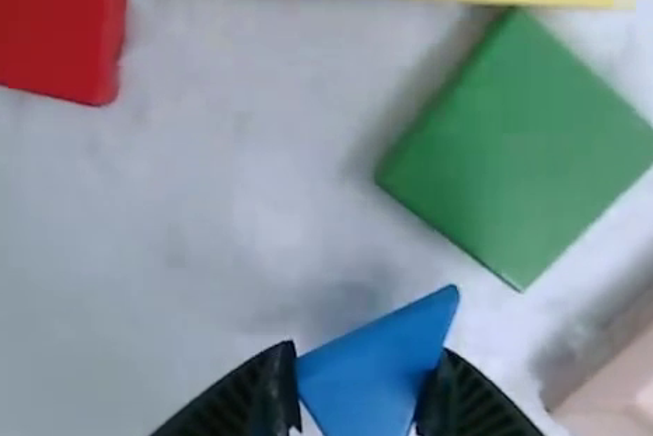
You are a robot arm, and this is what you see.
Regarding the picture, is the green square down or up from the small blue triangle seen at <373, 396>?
up
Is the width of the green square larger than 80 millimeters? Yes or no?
No.
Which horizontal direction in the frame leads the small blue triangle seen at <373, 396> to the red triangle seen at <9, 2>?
left
